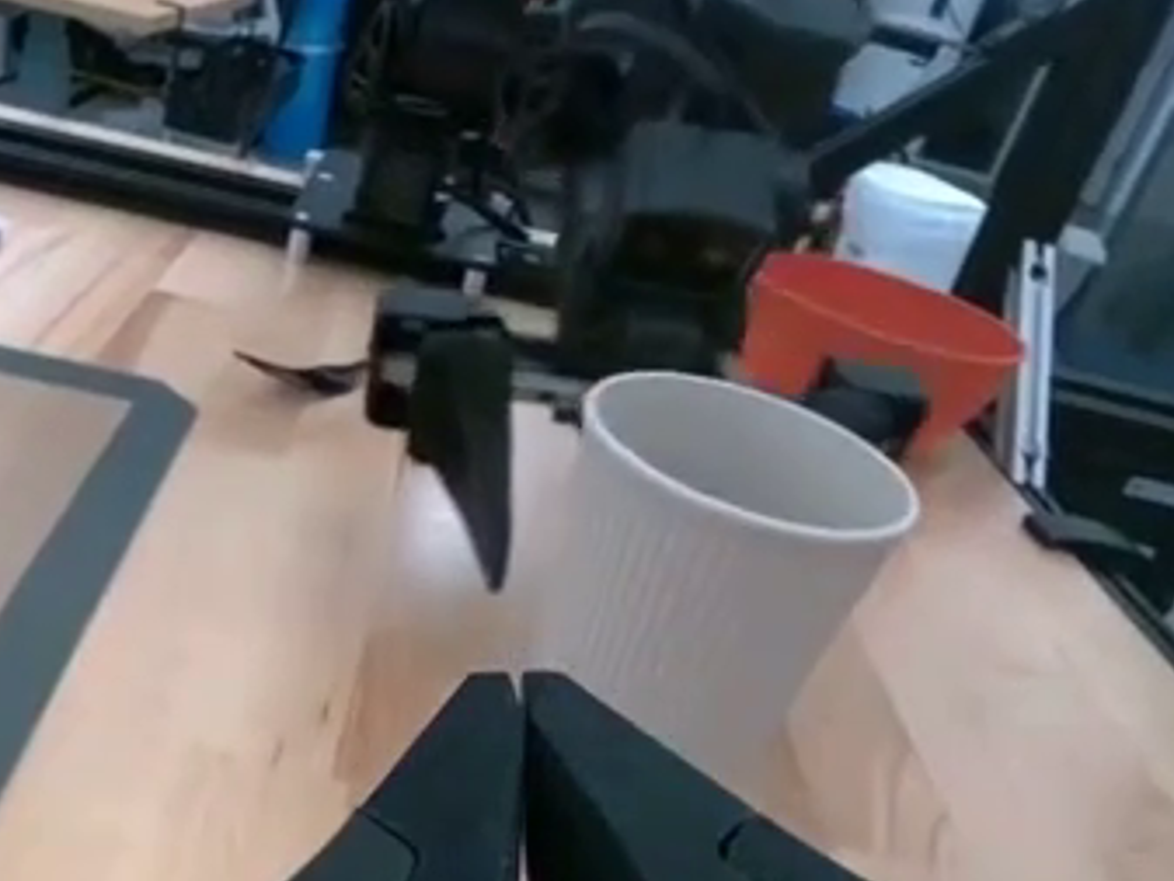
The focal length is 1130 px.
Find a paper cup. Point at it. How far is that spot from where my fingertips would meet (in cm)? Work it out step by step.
Where the fingertips would meet: pixel (525, 733), depth ≈ 11.0 cm
Paper cup: pixel (740, 590), depth ≈ 26.0 cm
Ahead = object depth - fingertip depth = 26.0 - 11.0 = 15.0 cm
Right of the fingertips ≈ 6.3 cm
Down from the fingertips ≈ -0.7 cm
Distance = √(ahead² + right² + down²) = √(15.0² + 6.3² + (-0.7)²) = 16.3 cm
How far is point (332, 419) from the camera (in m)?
0.490
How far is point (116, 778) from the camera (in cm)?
28.6
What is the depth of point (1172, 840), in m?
0.361
